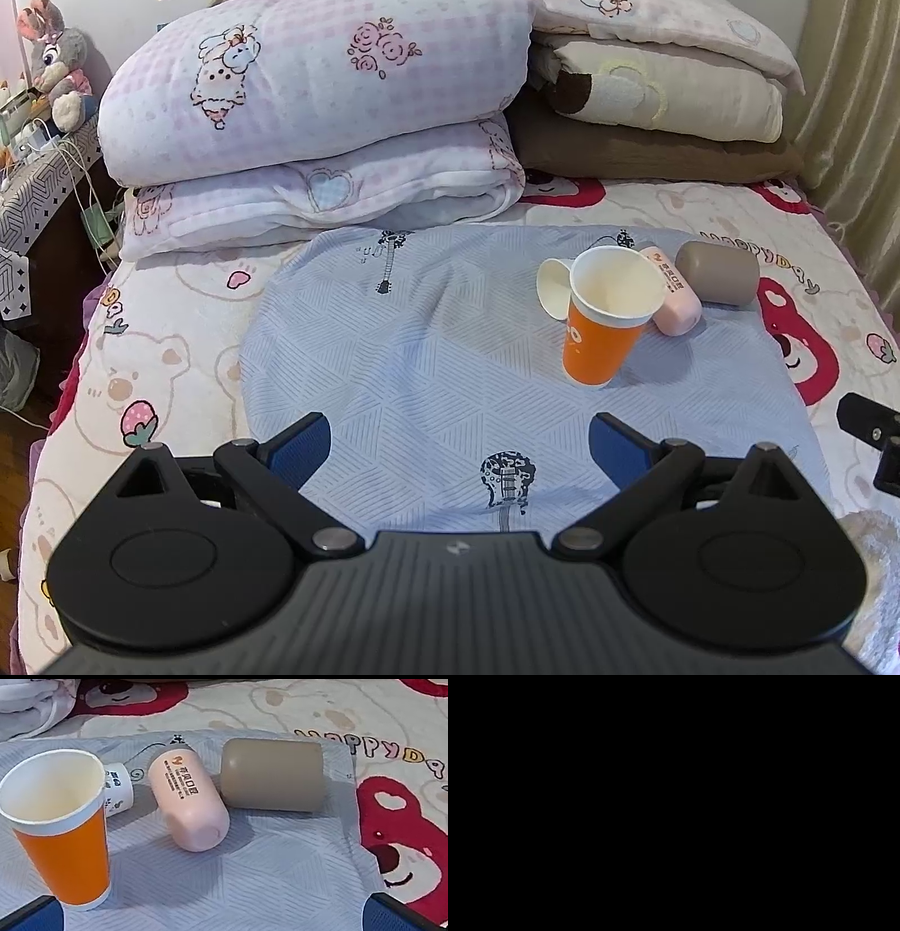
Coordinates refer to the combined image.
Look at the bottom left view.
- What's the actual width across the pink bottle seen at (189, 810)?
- 61 mm
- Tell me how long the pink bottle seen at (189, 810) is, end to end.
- 115 mm
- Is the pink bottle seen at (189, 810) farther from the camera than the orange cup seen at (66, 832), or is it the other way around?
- The pink bottle
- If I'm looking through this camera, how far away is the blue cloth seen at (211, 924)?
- 404 mm
